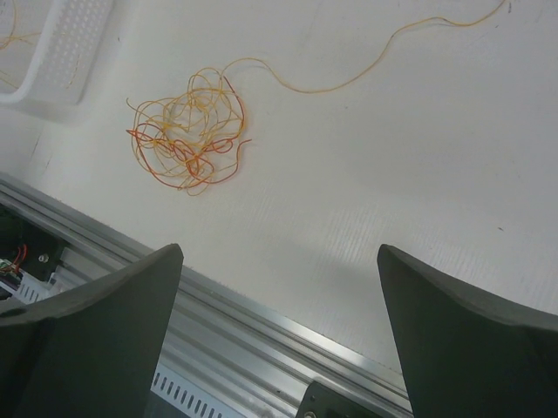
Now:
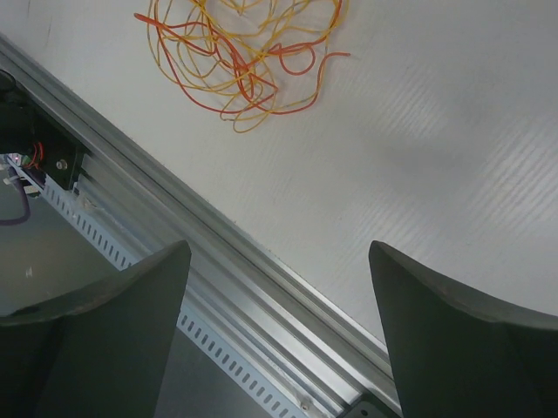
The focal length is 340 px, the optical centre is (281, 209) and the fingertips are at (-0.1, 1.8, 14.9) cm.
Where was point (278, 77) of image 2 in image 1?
[213, 162]
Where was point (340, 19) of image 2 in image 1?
[245, 126]
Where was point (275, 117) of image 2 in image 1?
[214, 186]
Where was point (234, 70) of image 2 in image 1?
[185, 163]
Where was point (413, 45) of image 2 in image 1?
[286, 133]
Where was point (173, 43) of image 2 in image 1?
[147, 150]
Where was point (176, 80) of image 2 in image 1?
[150, 171]
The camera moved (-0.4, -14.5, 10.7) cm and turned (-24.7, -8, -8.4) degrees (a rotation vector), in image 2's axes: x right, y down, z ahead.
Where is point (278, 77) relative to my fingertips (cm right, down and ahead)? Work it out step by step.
Match in image 1: (213, 162)
Lens distortion: small
With the camera's turn undone = (213, 162) rotated by (24.7, 8, 8.4) degrees = (275, -13)
Disparity in y = -13 - 77 = -90 px
Pixels from centre = -13 - 209 = -222 px
Depth = (focal length · move down - pixels from centre · move ahead) / disparity = (340 · (-14.5) - (-222) · 10.7) / (-90) = (-4930 - (-2375.4)) / (-90) = -2554.6 / (-90) = 28.4 cm
Right of the camera = (x - centre x) · depth / focal length = (278 - 281) · 28.4 / 340 = -0.3 cm
Down from the camera = (y - centre y) · depth / focal length = (77 - 209) · 28.4 / 340 = -11.0 cm
Offset = (right, down, depth) - fingertips = (-0.3, -11.0, 28.4) - (-0.1, 1.8, 14.9) = (-0.2, -12.8, 13.5) cm
Between the fingers? no
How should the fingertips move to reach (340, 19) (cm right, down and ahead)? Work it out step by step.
Match in image 1: (245, 126)
Lens distortion: small
With the camera's turn undone = (245, 126) rotated by (24.7, 8, 8.4) degrees = (318, -62)
Disparity in y = -62 - 19 = -81 px
Pixels from centre = -62 - 209 = -271 px
Depth = (focal length · move down - pixels from centre · move ahead) / disparity = (340 · (-14.5) - (-271) · 10.7) / (-81) = (-4930 - (-2899.7)) / (-81) = -2030.3 / (-81) = 25.1 cm
Right of the camera = (x - centre x) · depth / focal length = (340 - 281) · 25.1 / 340 = 4.4 cm
Down from the camera = (y - centre y) · depth / focal length = (19 - 209) · 25.1 / 340 = -14.0 cm
Offset = (right, down, depth) - fingertips = (4.4, -14.0, 25.1) - (-0.1, 1.8, 14.9) = (4.5, -15.8, 10.2) cm
Between the fingers? no
